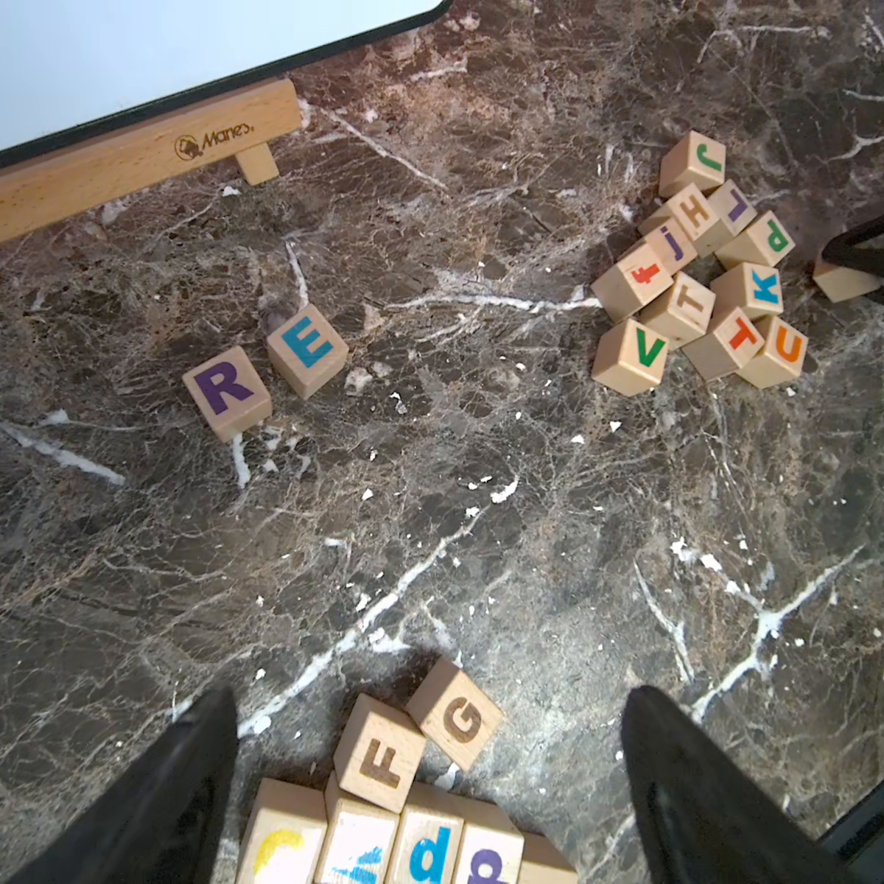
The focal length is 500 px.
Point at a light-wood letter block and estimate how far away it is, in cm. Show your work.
Pixel: (226, 388)
Endpoints: (201, 410), (258, 376)
Size in the image = √((258 - 201)² + (410 - 376)²) = 66 px
Actual size ≈ 2.9 cm
Distance from the camera = focal length × actual size / size in the image = 500 × 2.9 / 66 = 22.0 cm
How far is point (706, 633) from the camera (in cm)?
30.1
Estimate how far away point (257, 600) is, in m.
0.242
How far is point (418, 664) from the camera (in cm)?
25.5
